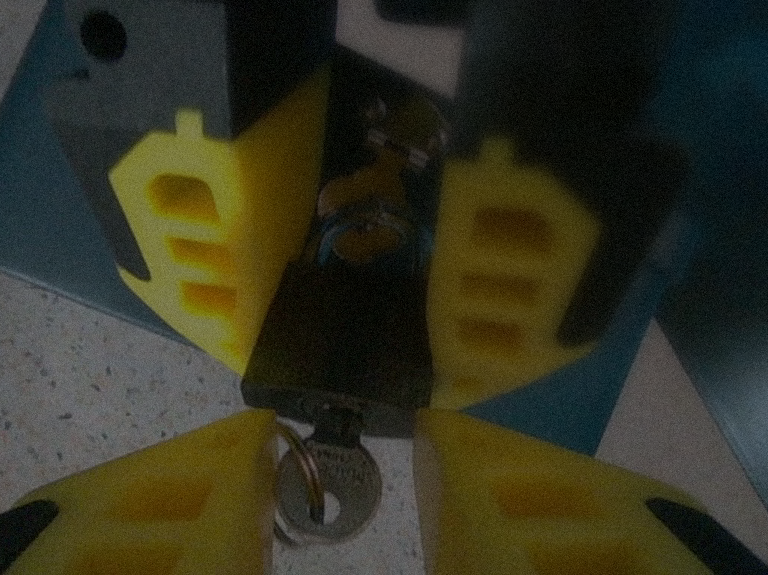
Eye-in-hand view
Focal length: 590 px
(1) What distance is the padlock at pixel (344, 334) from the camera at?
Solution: 3.7 inches
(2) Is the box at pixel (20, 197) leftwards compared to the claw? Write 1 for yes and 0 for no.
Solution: 1
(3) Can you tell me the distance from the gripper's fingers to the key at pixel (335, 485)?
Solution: 0.3 inches
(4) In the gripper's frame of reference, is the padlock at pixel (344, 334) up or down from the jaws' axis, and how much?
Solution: up by 0.5 inches
